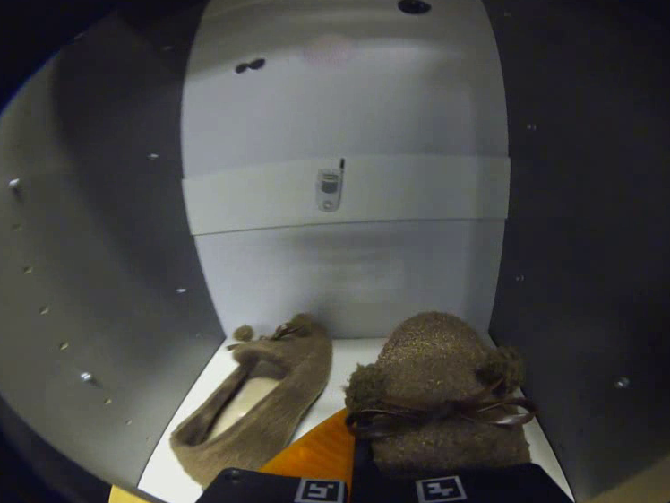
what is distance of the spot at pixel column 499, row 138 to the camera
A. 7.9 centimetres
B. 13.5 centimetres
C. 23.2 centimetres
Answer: C. 23.2 centimetres
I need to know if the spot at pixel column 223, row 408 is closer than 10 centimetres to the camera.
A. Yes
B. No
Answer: B. No
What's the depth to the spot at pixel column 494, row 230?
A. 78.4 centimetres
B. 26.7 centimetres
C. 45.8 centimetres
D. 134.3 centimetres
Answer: B. 26.7 centimetres
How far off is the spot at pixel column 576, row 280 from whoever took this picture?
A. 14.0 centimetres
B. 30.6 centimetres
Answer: A. 14.0 centimetres
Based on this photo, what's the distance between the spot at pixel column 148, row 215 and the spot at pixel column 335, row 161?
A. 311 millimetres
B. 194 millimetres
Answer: B. 194 millimetres
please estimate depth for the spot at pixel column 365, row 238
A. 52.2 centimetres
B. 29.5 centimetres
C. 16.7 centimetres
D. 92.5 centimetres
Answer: B. 29.5 centimetres
